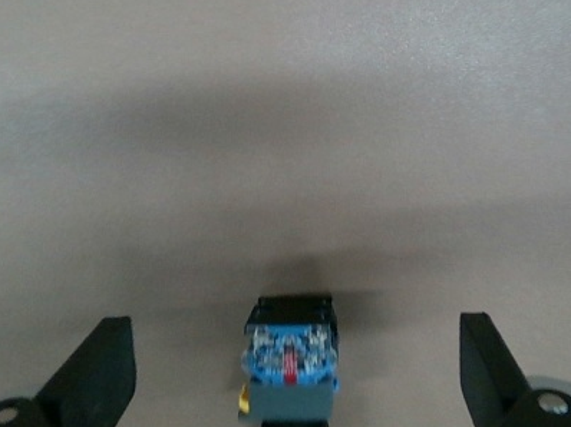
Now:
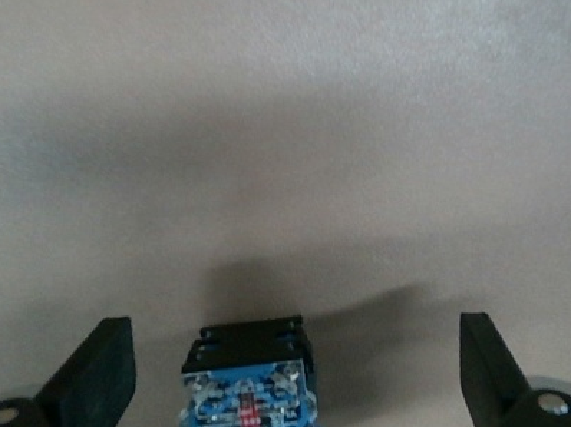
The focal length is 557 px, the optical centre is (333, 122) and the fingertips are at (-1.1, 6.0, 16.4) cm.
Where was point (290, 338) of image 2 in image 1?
[322, 311]
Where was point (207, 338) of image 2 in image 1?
[262, 305]
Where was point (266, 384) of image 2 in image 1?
[303, 340]
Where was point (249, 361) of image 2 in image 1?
[293, 322]
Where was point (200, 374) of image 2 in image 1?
[259, 326]
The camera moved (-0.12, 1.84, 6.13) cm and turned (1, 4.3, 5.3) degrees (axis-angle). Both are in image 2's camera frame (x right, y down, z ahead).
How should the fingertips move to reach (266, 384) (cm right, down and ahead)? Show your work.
In image 1: (303, 340)
Lens distortion: small
Without the rotation = (303, 340) rotated by (-1, -4.3, -5.3) degrees = (282, 356)
Disparity in y = 356 - 384 = -28 px
Pixels from centre = 356 - 122 = 234 px
Depth = (focal length × move down - pixels from centre × move ahead) / disparity = (557 × 1.84 - 234 × 6.13) / (-28) = (1024.88 - 1434.42) / (-28) = -409.54 / (-28) = 14.6 cm
Right of the camera = (x - centre x) × depth / focal length = (266 - 333) × 14.6 / 557 = -1.8 cm
Down from the camera = (y - centre y) × depth / focal length = (384 - 122) × 14.6 / 557 = 6.9 cm
From the fingertips = (right, down, depth) - fingertips = (-1.8, 6.9, 14.6) - (-1.1, 6.0, 16.4) = (-0.7, 0.9, -1.8) cm
Would the fingertips close on that exact spot? yes
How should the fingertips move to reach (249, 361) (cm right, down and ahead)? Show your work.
In image 1: (293, 322)
Lens distortion: small
Without the rotation = (293, 322) rotated by (-1, -4.3, -5.3) degrees = (270, 339)
Disparity in y = 339 - 361 = -22 px
Pixels from centre = 339 - 122 = 217 px
Depth = (focal length × move down - pixels from centre × move ahead) / disparity = (557 × 1.84 - 217 × 6.13) / (-22) = (1024.88 - 1330.21) / (-22) = -305.33 / (-22) = 13.9 cm
Right of the camera = (x - centre x) × depth / focal length = (249 - 333) × 13.9 / 557 = -2.1 cm
Down from the camera = (y - centre y) × depth / focal length = (361 - 122) × 13.9 / 557 = 6.0 cm
From the fingertips = (right, down, depth) - fingertips = (-2.1, 6.0, 13.9) - (-1.1, 6.0, 16.4) = (-1.0, 0.0, -2.5) cm
Would the fingertips close on that exact spot? yes
